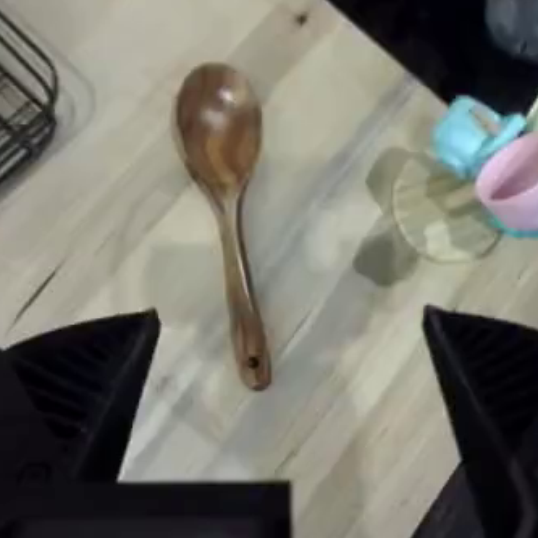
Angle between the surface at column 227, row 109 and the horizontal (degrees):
10 degrees
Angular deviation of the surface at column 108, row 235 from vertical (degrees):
90 degrees
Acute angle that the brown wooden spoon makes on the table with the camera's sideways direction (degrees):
87 degrees
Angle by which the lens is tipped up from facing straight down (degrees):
11 degrees
